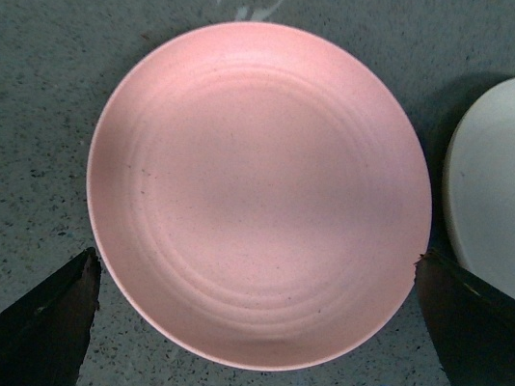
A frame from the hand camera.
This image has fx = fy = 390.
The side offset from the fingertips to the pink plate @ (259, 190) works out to 1.7cm to the right.
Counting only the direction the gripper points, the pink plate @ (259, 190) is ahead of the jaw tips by 14.8cm.
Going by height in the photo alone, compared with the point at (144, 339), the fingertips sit higher.
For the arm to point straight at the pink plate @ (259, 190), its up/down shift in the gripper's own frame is 6.7cm down.
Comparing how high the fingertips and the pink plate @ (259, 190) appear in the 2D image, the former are lower.
